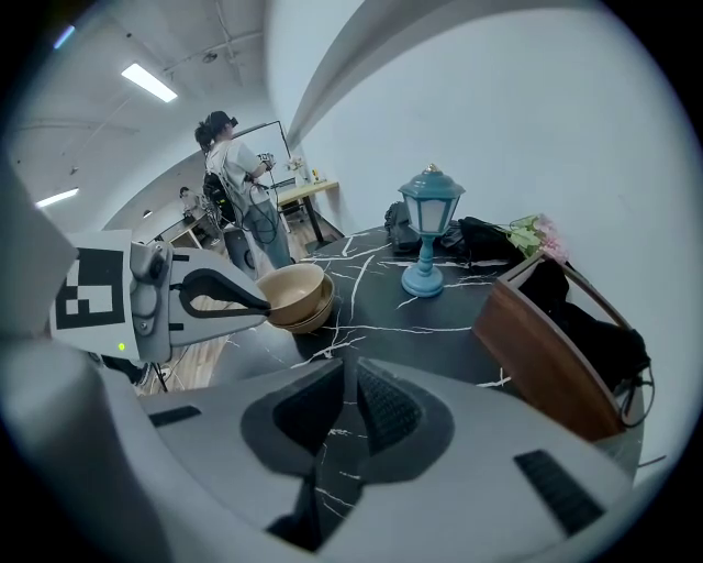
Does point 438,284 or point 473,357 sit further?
point 438,284

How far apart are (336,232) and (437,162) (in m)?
1.756

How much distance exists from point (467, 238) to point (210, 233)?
5.140 metres

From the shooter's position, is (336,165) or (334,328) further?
(336,165)

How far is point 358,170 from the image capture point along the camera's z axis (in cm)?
100.3

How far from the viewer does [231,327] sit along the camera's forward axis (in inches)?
5.41

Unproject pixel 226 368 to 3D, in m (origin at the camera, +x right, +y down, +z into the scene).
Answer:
(-0.210, 0.150, 0.222)

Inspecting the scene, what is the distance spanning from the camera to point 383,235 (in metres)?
0.441

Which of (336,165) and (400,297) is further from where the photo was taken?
(336,165)

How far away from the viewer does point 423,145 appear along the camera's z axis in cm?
49.0

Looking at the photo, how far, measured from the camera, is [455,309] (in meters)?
0.231

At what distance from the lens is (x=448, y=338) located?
7.90 inches

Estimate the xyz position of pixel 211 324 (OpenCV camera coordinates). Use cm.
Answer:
(-13.0, 4.2, 12.5)

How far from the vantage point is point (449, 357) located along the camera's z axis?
18.1 centimetres

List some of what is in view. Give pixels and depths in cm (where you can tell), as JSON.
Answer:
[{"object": "black marble table", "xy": [439, 329], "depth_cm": 21.4}, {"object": "blue lantern", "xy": [427, 238], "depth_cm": 22.0}, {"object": "person", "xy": [237, 177]}, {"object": "brown wooden box", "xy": [549, 341]}]

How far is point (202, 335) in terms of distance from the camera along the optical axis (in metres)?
0.117

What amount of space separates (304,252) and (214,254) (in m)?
1.940

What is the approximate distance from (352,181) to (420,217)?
47.04 inches
